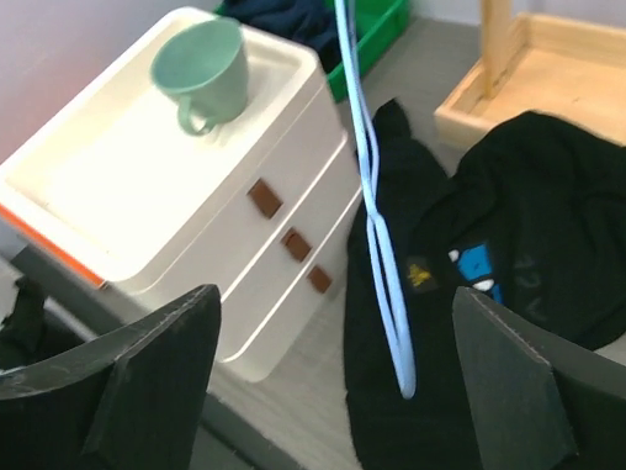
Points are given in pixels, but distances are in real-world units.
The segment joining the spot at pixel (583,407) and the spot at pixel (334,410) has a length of 48.2 cm.
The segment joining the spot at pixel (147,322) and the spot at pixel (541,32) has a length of 76.4 cm.
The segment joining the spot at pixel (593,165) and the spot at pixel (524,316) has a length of 19.1 cm.
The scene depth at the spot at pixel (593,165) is 51.0 cm.
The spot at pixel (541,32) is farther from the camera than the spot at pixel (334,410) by 17.3 cm.
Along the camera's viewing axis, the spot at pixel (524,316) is 46.7 cm out.
